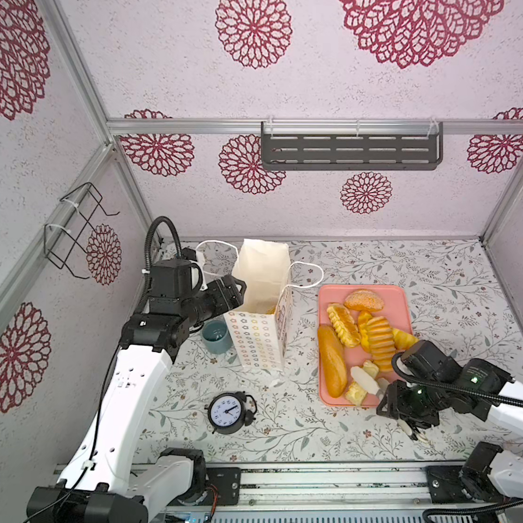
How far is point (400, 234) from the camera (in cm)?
129.1
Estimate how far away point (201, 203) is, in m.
1.171
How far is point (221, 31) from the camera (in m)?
0.789
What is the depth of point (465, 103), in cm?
92.0
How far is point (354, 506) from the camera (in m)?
0.734
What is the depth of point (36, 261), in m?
0.682
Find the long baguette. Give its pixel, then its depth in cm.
(334, 355), 89.8 cm
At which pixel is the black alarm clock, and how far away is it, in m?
(229, 413), 0.832 m
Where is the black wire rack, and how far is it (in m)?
(63, 244), 0.769 m
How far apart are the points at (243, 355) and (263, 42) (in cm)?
75.1
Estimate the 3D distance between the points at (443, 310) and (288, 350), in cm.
48.5
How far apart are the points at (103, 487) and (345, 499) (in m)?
0.537
